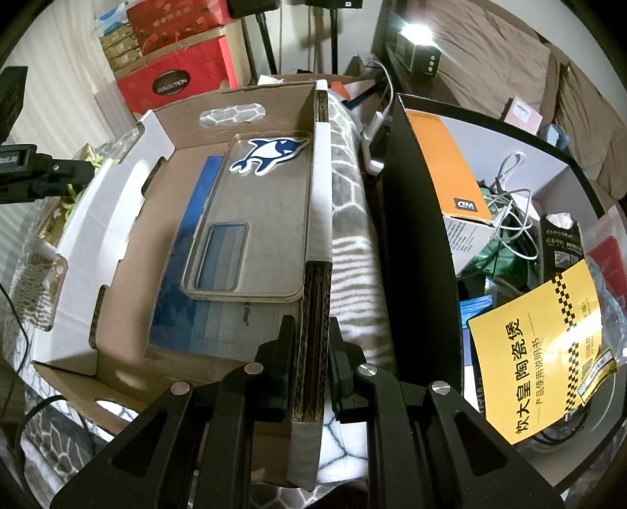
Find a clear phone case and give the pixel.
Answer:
[259, 219]

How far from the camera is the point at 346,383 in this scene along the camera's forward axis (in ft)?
0.237

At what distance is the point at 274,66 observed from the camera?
25.86 inches

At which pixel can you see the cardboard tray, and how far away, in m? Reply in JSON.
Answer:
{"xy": [129, 251], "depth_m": 0.165}

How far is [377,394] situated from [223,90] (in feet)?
0.809

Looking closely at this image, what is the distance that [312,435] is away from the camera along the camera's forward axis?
0.223 feet

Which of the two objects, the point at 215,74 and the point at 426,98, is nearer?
the point at 426,98

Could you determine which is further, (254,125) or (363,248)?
(254,125)

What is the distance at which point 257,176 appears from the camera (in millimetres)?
183

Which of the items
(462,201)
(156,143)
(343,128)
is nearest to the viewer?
(462,201)

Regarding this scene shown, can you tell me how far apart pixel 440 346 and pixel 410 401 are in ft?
0.136

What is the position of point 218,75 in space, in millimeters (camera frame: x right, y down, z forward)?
(-232, -481, 459)

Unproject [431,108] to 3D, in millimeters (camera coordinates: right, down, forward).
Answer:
(119, -146, 175)

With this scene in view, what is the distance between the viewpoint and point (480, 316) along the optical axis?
0.442 feet

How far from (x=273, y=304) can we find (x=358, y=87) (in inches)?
27.19

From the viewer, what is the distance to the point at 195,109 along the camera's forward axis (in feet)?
0.601

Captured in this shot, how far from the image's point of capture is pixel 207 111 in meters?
0.186

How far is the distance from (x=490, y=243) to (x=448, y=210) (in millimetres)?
98

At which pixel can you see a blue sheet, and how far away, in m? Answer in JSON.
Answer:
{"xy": [171, 280], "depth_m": 0.147}

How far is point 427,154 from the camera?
141 mm
